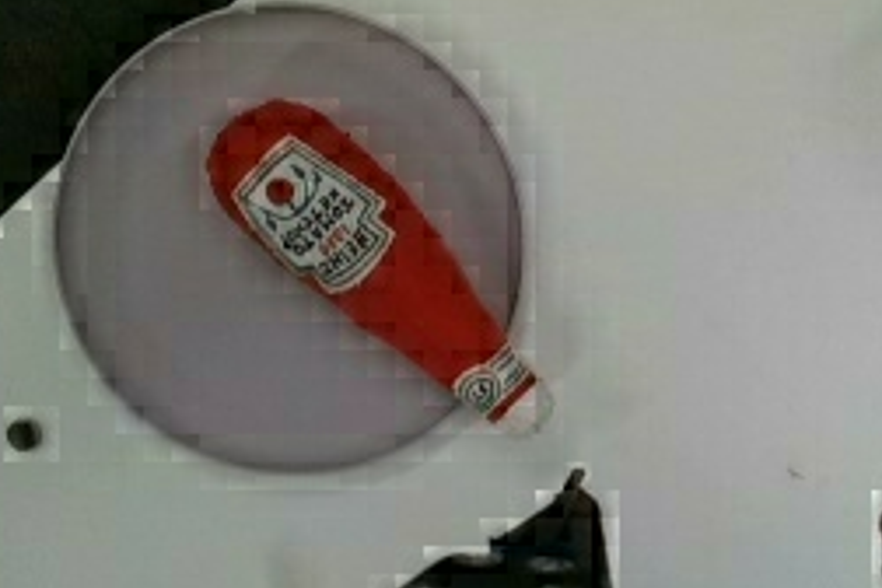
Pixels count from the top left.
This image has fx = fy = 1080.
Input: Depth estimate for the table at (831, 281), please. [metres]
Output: The table at (831, 281) sits about 0.582m away.
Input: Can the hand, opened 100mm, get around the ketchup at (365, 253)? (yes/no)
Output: yes
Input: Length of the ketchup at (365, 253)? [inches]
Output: It's about 8.5in long.
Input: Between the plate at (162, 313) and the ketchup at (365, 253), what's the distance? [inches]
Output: Somewhere around 4.6in.
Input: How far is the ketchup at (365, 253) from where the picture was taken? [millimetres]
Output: 529mm from the camera.
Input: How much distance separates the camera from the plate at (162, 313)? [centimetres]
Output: Roughly 55.9cm from the viewpoint.
